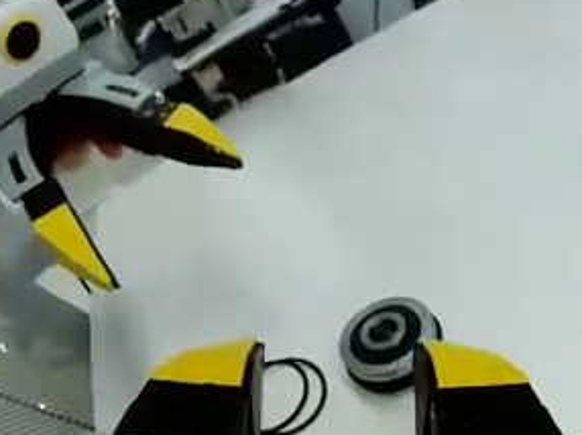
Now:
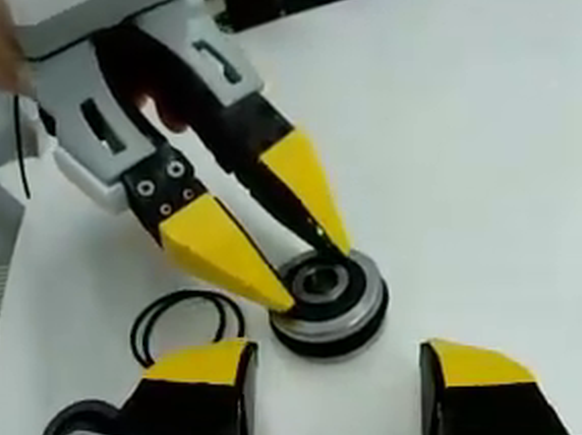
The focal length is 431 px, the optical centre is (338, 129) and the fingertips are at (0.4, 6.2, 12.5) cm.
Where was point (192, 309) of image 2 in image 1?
[278, 377]
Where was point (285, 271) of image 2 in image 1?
[353, 326]
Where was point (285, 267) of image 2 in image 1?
[352, 322]
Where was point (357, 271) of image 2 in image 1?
[412, 316]
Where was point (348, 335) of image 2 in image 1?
[410, 371]
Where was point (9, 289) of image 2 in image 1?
[93, 388]
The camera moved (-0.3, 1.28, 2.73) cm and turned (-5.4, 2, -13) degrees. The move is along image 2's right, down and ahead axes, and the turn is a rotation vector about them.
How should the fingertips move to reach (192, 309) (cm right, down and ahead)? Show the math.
Match in image 1: (278, 377)
Lens distortion: too large to triangulate
Depth ≈ 16.2 cm
Right of the camera ≈ -6.1 cm
Down from the camera ≈ 7.6 cm
Offset = (right, down, depth) - fingertips = (-6.1, 7.6, 16.2) - (0.4, 6.2, 12.5) = (-6.5, 1.4, 3.7) cm
Is that point where the fingertips would close? no
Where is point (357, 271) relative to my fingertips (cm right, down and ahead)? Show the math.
Match in image 1: (412, 316)
Lens distortion: too large to triangulate
Depth ≈ 14.3 cm
Right of the camera ≈ 0.6 cm
Down from the camera ≈ 4.9 cm
Offset = (right, down, depth) - fingertips = (0.6, 4.9, 14.3) - (0.4, 6.2, 12.5) = (0.2, -1.3, 1.8) cm
Is that point where the fingertips would close? no
